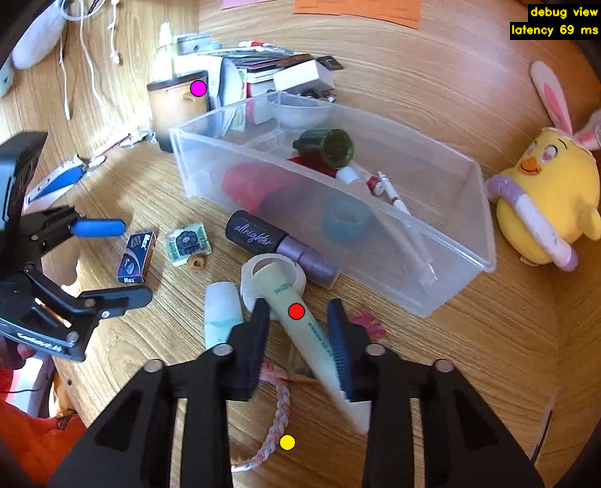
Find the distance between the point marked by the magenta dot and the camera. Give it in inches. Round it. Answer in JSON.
{"result_in": 9}
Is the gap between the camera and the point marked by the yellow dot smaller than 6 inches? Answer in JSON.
{"result": true}
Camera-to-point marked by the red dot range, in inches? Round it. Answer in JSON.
{"result_in": 5}
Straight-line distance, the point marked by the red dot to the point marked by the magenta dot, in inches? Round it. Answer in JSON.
{"result_in": 12}
